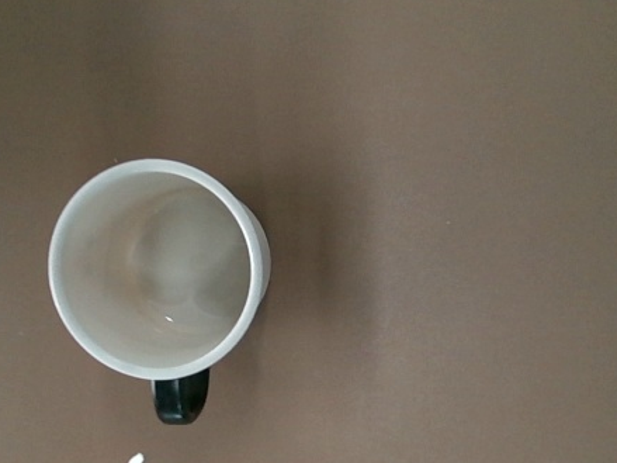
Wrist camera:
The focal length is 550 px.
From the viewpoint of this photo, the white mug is 12.5 in away.
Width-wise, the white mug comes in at 3.7 in.
